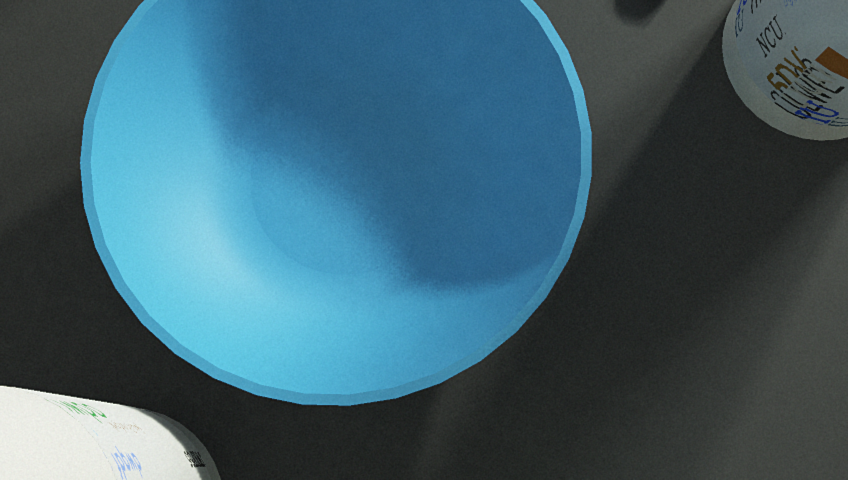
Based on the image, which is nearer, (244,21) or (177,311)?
(177,311)

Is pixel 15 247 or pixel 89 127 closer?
pixel 89 127

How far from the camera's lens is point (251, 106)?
0.34m

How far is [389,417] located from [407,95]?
0.10 metres

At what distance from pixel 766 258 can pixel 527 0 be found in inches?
4.46

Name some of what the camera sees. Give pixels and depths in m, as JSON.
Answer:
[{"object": "bowl", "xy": [335, 185], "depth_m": 0.333}]

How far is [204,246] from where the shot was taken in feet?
1.05

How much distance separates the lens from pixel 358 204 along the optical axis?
0.33 meters

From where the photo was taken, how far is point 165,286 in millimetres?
302

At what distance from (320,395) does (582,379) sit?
8.8 centimetres

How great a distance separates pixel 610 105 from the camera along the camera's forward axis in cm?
34.3

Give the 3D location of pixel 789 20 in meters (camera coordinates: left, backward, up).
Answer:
(-0.103, -0.291, 0.062)

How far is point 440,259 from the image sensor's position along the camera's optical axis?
327 mm

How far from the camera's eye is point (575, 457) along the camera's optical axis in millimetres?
320

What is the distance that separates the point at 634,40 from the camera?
1.140 ft

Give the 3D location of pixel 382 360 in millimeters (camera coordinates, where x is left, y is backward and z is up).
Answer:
(12, -302, -35)

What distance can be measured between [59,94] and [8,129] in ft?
0.07
